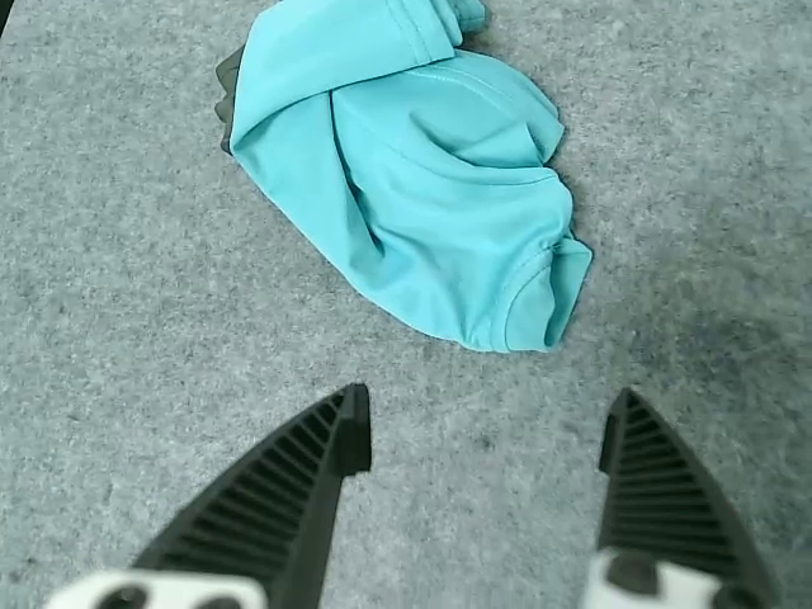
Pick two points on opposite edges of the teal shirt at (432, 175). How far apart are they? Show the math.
Physical size ≈ 16.0 cm
Opposite edges: (249, 175), (556, 175)
Apparent size = 556 - 249 = 307 px
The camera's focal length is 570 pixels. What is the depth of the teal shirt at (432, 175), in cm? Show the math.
Distance from the camera = focal length * physical size / apparent size = 570 * 16.0 / 307 = 29.7 cm
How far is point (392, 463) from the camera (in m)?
0.287
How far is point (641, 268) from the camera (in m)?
0.282
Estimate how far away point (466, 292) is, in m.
0.275
